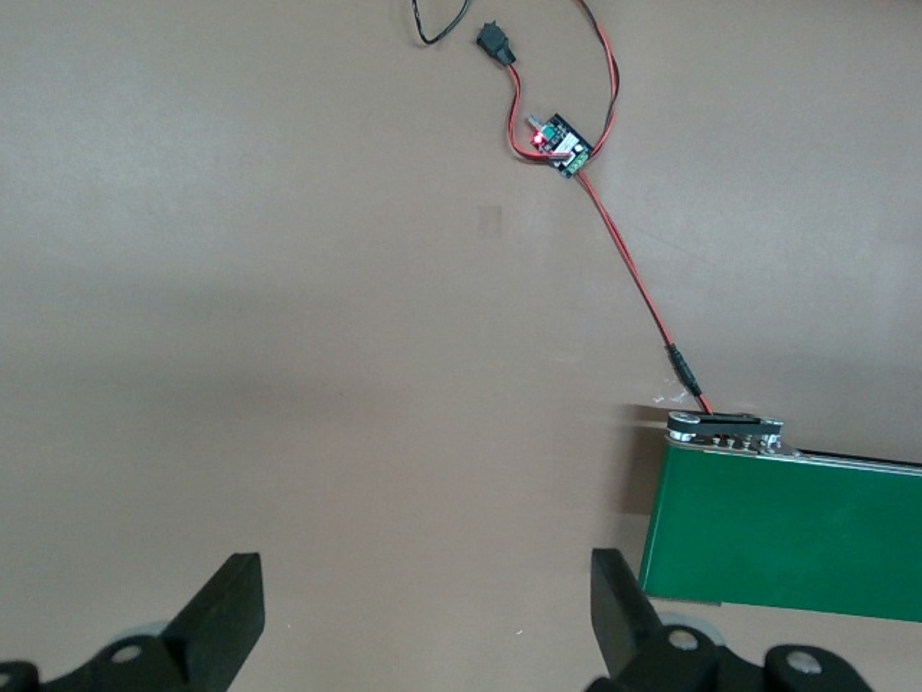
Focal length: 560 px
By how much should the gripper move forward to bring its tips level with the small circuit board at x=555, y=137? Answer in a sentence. In the pointing direction, the distance still to close between the jaws and the small circuit board at x=555, y=137 is 14.4 in.
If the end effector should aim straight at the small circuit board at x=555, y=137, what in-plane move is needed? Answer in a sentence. The horizontal and vertical correction to target the small circuit board at x=555, y=137 is 3.6 in to the right and 8.9 in up.
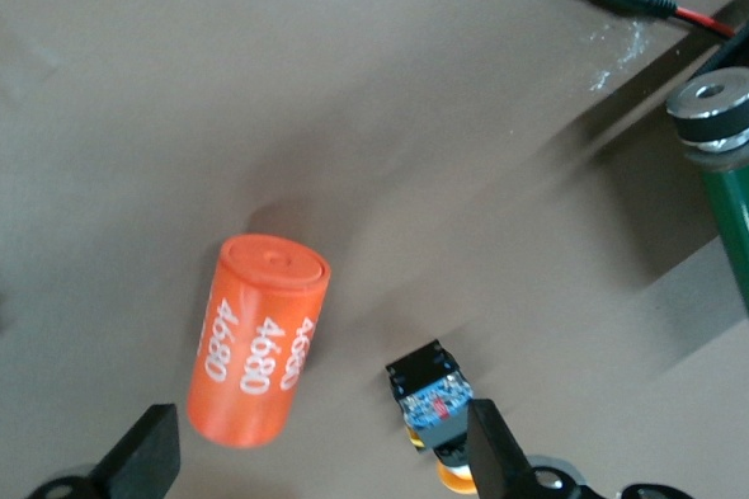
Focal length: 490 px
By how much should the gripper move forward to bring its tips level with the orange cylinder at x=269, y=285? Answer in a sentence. In the pointing direction, the distance still to close between the jaws and the orange cylinder at x=269, y=285 is 1.0 in.
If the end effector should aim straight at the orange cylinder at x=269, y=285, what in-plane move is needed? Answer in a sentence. The horizontal and vertical correction to target the orange cylinder at x=269, y=285 is 0.9 in to the left and 1.5 in up.
